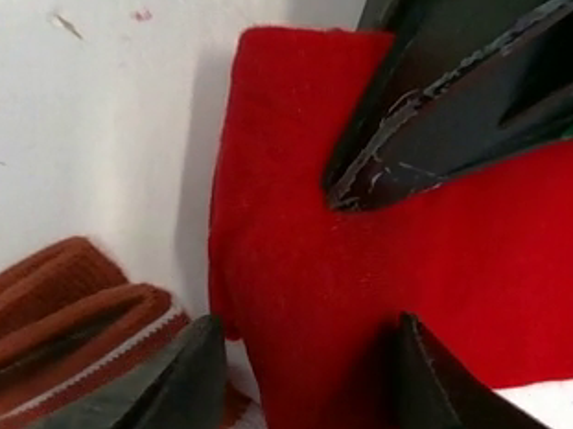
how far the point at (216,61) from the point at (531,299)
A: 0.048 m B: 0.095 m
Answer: B
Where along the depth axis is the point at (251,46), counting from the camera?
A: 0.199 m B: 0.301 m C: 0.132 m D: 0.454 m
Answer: C
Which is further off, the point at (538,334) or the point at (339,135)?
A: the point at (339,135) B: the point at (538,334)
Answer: B
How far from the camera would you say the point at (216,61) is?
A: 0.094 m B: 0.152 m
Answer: B
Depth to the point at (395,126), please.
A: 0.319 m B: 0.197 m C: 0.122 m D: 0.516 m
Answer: C
